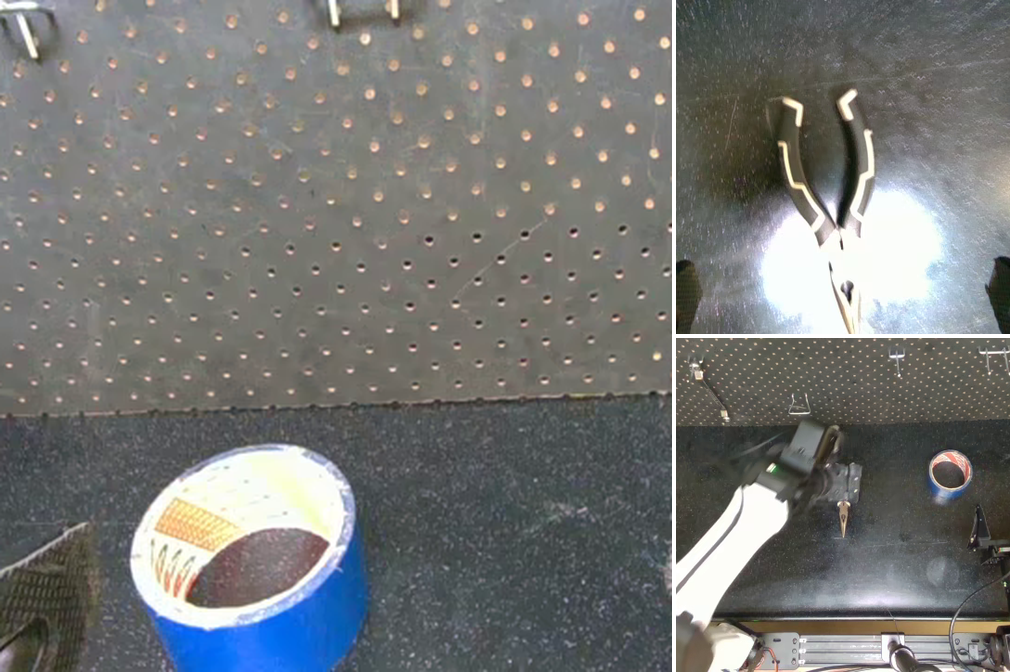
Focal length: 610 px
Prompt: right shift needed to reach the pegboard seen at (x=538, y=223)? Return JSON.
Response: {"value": true}

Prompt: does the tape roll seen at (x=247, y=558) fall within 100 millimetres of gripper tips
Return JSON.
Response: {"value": false}

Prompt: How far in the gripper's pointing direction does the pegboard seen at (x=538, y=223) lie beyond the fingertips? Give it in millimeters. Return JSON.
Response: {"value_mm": 246}

